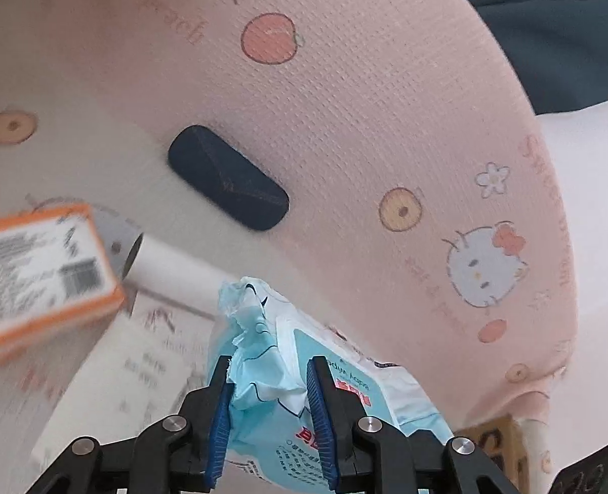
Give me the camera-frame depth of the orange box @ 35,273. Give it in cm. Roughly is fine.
13 cm
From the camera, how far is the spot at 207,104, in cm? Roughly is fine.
33 cm
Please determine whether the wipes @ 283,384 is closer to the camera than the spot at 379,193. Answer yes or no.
Yes
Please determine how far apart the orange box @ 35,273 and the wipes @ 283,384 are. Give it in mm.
157 mm
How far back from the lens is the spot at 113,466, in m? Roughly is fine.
0.05 m
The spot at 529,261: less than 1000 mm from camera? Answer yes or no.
Yes
